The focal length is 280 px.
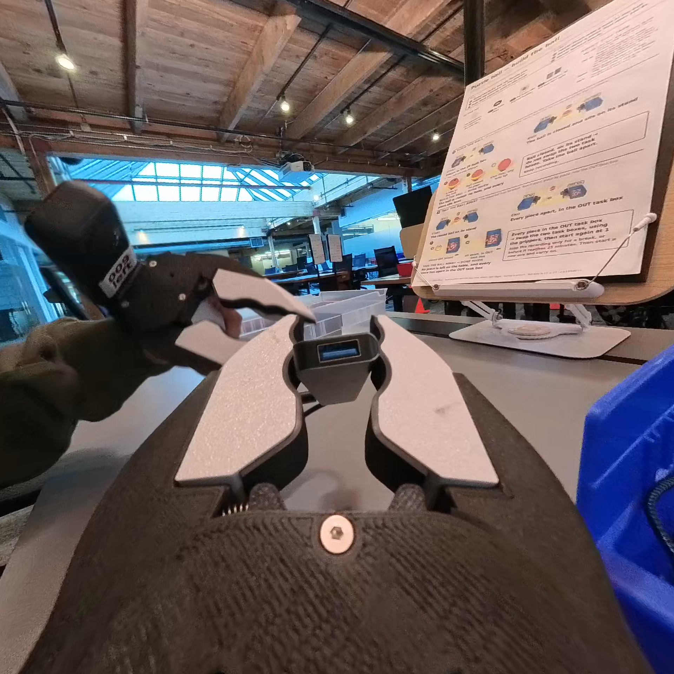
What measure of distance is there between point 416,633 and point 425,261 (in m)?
0.524

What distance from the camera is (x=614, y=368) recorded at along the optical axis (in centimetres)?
34.0

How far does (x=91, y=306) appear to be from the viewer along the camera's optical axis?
6.769 feet

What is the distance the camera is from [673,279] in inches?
11.09

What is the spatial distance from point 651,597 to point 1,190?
26.826ft

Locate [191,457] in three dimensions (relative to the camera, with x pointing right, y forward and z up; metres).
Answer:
(-0.034, 0.067, -0.028)

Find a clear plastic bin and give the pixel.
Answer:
[346,302]

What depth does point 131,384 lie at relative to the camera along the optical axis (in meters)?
0.289

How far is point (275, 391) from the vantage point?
85 mm

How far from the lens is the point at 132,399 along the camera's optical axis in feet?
1.506

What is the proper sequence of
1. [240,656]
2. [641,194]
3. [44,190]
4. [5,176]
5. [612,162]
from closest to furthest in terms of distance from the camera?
[240,656] → [641,194] → [612,162] → [44,190] → [5,176]

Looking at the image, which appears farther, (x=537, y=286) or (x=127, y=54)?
(x=127, y=54)

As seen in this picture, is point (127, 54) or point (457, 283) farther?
point (127, 54)

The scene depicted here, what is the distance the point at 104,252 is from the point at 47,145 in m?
5.827

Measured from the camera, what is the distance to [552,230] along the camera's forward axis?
1.214 feet

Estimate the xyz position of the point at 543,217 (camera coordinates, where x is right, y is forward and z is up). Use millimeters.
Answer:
(278, 382, 161)

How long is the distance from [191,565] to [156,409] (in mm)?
436

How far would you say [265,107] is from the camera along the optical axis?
15.074 feet

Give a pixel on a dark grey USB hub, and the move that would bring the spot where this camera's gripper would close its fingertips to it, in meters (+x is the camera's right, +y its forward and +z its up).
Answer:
(335, 368), offset (-0.001, -0.044, -0.019)
